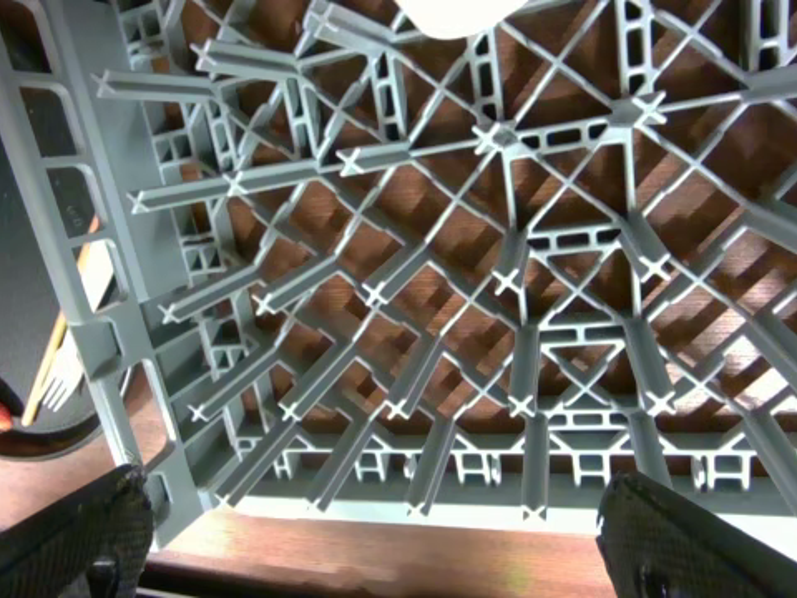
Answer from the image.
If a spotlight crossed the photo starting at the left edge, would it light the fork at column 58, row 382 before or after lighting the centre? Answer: before
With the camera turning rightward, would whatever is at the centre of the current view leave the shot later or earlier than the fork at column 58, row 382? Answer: later
